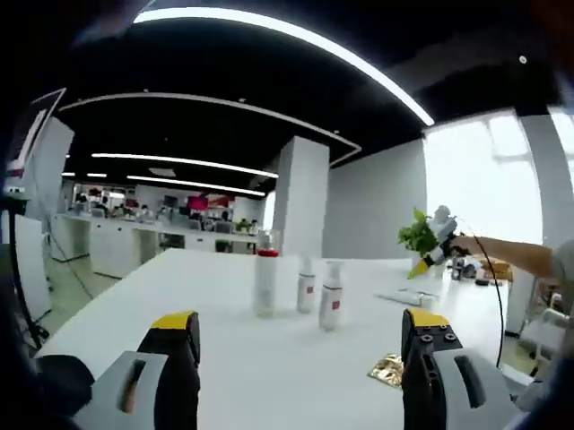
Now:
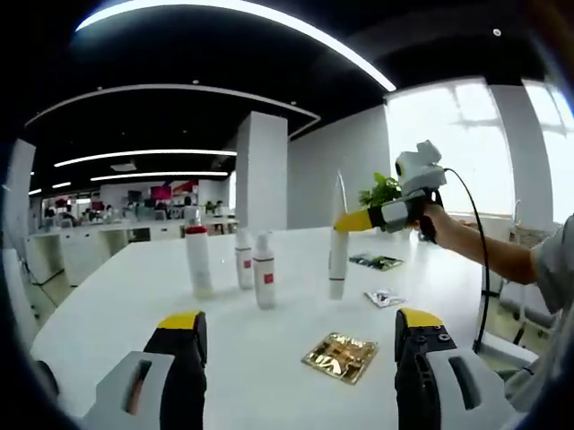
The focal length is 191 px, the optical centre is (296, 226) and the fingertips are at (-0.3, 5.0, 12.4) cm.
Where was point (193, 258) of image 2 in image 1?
[261, 278]
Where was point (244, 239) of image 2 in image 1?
[310, 266]
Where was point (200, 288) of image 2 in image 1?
[263, 306]
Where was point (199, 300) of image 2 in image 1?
[259, 317]
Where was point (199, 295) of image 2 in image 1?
[260, 312]
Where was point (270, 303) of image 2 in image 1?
[333, 326]
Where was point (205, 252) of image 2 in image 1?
[274, 274]
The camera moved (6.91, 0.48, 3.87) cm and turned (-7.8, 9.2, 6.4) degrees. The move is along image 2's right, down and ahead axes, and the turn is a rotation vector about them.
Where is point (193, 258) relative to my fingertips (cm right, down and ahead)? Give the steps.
Same point in image 1: (261, 278)
Lens distortion: too large to triangulate
Depth by eye ≈ 28.5 cm
Right of the camera ≈ -17.4 cm
Down from the camera ≈ 5.4 cm
From the fingertips = (right, down, depth) − fingertips = (-17.4, 5.4, 28.5) − (-0.3, 5.0, 12.4) = (-17.1, 0.4, 16.1) cm
Between the fingers? no
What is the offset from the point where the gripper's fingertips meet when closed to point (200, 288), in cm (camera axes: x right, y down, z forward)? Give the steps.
Same point in image 1: (263, 306)
Lens distortion: too large to triangulate
Depth by eye ≈ 29.2 cm
Right of the camera ≈ -16.8 cm
Down from the camera ≈ 10.8 cm
From the fingertips = (right, down, depth) − fingertips = (-16.8, 10.8, 29.2) − (-0.3, 5.0, 12.4) = (-16.5, 5.8, 16.8) cm
Between the fingers? no
